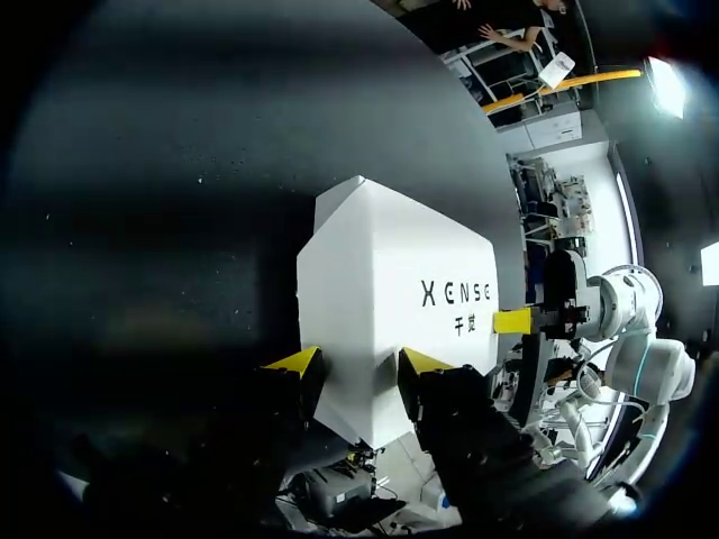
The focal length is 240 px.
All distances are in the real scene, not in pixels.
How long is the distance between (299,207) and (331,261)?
45 mm

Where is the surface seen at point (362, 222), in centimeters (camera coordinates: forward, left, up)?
(11.0, 0.0, 1.9)

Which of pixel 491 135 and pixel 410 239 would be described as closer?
pixel 410 239

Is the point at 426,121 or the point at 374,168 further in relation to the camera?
the point at 426,121

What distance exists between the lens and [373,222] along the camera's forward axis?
11.0 cm

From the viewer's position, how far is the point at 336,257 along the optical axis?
0.113 m

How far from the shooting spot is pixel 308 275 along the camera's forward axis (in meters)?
0.121

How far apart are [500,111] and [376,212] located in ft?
13.301

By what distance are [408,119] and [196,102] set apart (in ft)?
0.714

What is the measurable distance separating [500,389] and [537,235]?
10.058 ft

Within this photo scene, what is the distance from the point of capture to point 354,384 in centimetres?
9.9

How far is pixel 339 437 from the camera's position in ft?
0.439

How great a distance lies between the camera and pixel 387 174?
7.53 inches

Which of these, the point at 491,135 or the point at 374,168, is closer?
the point at 374,168

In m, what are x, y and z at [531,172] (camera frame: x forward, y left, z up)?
(3.431, -3.260, 1.754)

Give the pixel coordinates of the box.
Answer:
(393, 304)

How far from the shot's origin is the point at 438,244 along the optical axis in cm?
14.7

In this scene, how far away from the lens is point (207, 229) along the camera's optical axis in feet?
0.325
